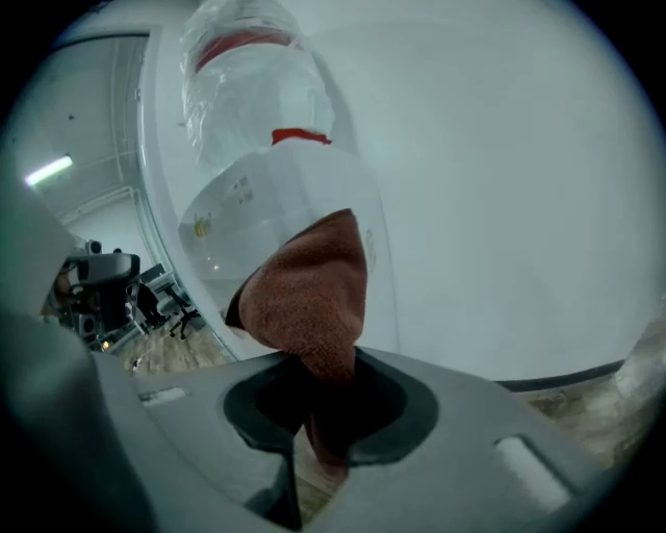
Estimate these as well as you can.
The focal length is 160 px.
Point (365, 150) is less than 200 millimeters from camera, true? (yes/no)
no
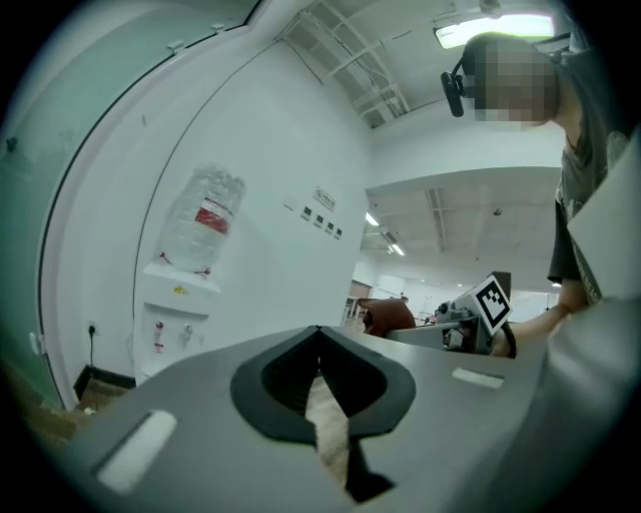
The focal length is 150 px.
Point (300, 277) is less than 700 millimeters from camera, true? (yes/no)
no
